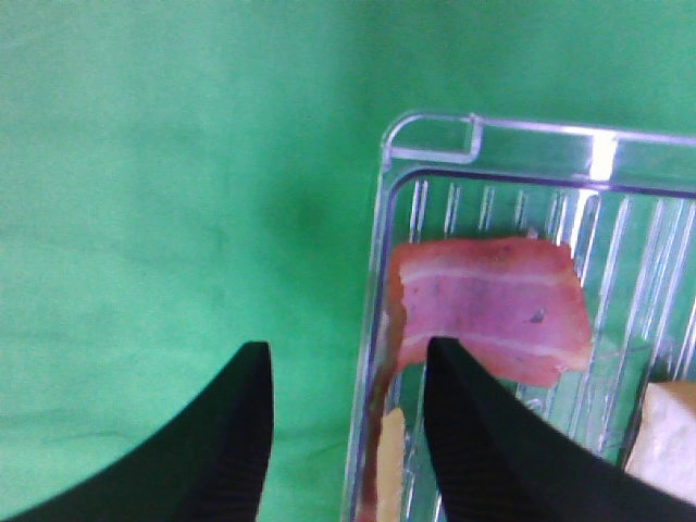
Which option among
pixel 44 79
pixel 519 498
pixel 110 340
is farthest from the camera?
pixel 110 340

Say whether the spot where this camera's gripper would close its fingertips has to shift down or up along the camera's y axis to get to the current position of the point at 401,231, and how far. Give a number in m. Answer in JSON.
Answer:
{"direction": "up", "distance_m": 0.034}

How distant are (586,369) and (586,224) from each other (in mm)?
52

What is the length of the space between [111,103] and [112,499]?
5.05 inches

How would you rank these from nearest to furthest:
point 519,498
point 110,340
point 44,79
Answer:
1. point 519,498
2. point 44,79
3. point 110,340

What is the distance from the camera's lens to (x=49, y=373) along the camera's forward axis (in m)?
0.184

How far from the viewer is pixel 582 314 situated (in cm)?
17.4

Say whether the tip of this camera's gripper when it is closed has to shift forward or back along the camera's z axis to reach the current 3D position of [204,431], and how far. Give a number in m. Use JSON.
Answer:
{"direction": "back", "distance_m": 0.040}

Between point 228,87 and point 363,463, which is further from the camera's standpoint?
point 363,463

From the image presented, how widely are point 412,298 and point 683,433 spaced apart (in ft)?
0.306

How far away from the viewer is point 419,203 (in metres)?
0.172

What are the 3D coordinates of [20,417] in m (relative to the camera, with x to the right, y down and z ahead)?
(-0.113, 0.063, 0.188)

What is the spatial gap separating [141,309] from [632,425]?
0.176 m

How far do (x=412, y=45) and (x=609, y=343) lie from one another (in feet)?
0.394

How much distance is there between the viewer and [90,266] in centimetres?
17.5

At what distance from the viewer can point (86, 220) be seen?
171mm

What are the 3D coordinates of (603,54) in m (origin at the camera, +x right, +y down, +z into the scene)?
(0.077, -0.054, 0.162)

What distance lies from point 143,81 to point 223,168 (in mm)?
34

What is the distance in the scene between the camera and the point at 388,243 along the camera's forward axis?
0.174 meters

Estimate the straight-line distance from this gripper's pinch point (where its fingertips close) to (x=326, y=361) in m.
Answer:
0.067

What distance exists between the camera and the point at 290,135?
0.166m

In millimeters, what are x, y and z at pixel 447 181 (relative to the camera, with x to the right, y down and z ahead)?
(32, -18, 170)

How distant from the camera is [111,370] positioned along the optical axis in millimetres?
185

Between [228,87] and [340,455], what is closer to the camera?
[228,87]

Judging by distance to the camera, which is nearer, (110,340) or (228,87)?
(228,87)

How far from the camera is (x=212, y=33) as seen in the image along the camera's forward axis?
0.516ft

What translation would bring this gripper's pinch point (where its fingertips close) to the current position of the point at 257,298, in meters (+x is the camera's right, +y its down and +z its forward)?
(-0.030, -0.011, 0.059)
